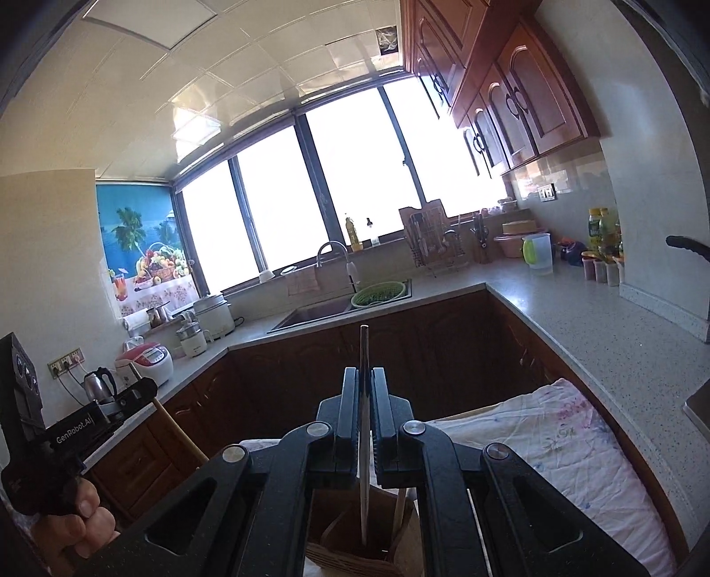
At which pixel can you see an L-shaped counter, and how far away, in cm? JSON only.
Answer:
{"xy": [577, 320], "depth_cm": 53.9}

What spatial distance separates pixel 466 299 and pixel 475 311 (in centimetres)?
7.2

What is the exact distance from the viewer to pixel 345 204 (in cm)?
186.8

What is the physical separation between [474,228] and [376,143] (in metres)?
0.944

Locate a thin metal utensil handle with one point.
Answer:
[364, 444]

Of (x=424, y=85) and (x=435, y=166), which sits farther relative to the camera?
(x=435, y=166)

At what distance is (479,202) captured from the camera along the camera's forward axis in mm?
1671

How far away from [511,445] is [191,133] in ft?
7.864

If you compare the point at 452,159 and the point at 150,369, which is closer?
the point at 150,369

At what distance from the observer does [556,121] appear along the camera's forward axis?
0.517 meters

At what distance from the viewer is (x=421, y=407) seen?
1.362 meters

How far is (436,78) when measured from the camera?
104.5cm

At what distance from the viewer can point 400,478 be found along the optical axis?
0.217ft

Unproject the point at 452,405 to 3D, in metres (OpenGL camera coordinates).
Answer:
(0.486, -0.537, -1.329)

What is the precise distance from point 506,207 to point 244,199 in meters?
1.969

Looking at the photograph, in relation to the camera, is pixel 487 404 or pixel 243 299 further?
pixel 243 299

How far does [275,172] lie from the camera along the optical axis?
1896 mm

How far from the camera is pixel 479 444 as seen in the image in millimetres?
397

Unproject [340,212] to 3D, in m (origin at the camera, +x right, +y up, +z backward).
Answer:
(-0.149, 0.664, -1.888)
